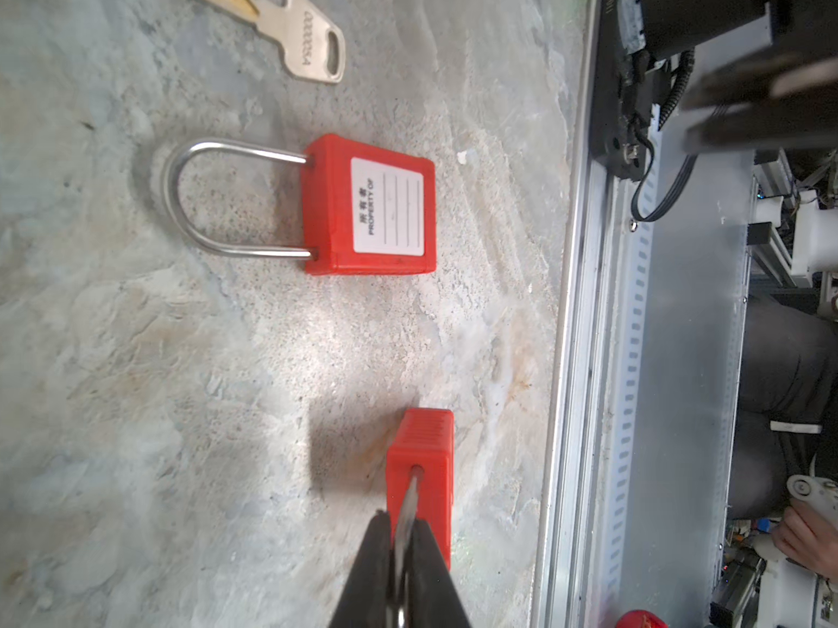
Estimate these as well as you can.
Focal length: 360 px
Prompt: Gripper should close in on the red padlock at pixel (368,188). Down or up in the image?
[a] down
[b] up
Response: b

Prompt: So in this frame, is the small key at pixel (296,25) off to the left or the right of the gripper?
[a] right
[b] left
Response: b

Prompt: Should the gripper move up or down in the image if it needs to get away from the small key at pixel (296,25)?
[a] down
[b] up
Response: a

